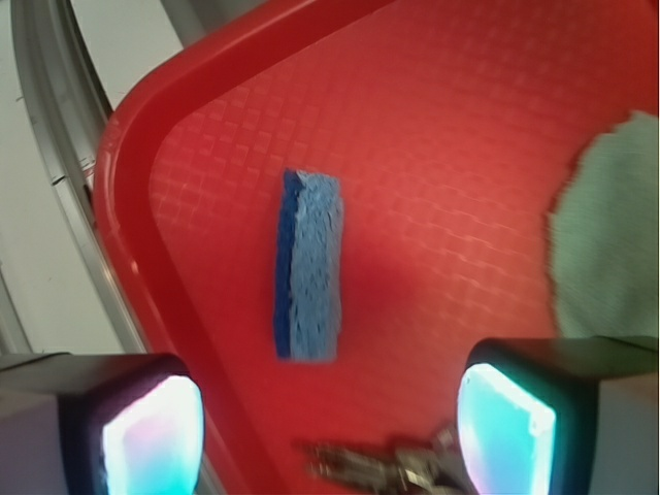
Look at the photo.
Would you say the blue sponge at column 307, row 264 is wider than 5 centimetres? True or false?
=> False.
Quick question, how long is the blue sponge at column 307, row 264? A rough figure will do.
=> Around 7 centimetres.
distance camera the blue sponge at column 307, row 264
A rough figure will do.
=> Around 12 centimetres.
How far off is the blue sponge at column 307, row 264 from the pale blue woven cloth at column 608, row 237? A rough figure will do.
=> Around 12 centimetres.
